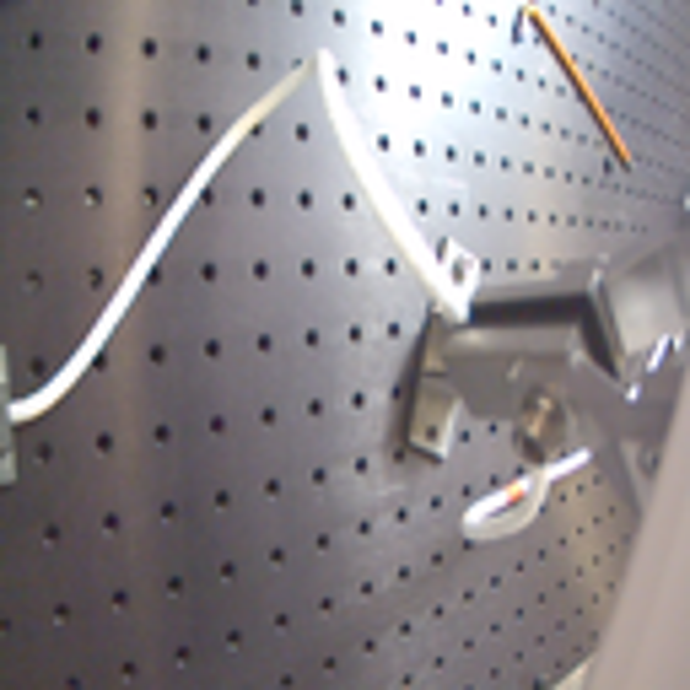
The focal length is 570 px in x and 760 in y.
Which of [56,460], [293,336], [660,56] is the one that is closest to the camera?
[56,460]

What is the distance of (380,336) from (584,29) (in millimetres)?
295

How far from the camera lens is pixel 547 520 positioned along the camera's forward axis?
37.1cm

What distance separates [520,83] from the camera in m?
0.358

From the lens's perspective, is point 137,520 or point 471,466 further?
point 471,466

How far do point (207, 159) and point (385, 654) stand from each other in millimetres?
209

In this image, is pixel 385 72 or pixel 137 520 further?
pixel 385 72

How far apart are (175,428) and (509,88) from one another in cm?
26.7

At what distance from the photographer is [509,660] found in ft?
1.145

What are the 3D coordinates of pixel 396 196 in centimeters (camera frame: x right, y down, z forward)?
(2.4, -6.0, 29.4)

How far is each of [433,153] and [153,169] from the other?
159 mm

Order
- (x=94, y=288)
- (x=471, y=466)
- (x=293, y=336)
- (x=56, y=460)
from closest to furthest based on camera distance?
1. (x=56, y=460)
2. (x=94, y=288)
3. (x=293, y=336)
4. (x=471, y=466)

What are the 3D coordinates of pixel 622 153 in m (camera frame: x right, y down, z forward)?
(0.230, -0.124, 0.431)

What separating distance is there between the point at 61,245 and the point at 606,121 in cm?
40.0

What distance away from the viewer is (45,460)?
0.668ft

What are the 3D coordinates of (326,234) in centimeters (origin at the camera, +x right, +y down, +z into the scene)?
(-1.1, -4.1, 26.9)

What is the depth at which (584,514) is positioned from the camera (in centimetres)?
39.9

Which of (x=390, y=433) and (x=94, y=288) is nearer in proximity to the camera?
(x=94, y=288)

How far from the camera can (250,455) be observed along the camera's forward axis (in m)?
0.246

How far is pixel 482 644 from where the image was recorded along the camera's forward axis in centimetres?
33.3

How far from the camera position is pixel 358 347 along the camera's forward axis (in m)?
0.280

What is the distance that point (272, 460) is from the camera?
0.252 m

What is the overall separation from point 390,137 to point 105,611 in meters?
0.222
